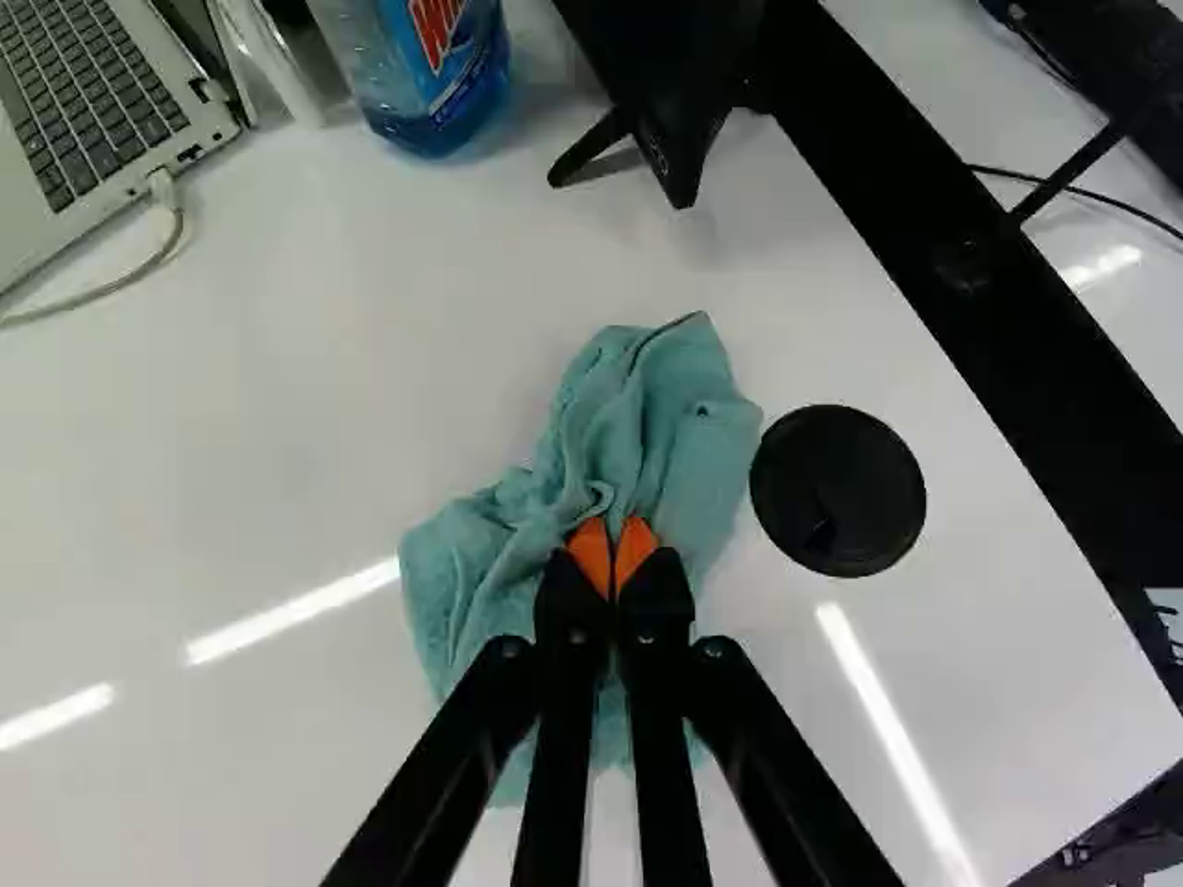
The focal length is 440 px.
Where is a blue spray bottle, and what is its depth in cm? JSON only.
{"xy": [420, 65], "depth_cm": 23.2}
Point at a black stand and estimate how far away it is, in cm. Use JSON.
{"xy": [675, 72], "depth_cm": 17.6}
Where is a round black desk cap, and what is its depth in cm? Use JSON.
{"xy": [836, 492], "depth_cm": 22.8}
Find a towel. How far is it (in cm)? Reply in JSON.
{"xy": [657, 424], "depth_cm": 22.0}
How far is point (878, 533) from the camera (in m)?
0.22
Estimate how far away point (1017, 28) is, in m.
0.30
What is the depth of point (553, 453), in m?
0.21
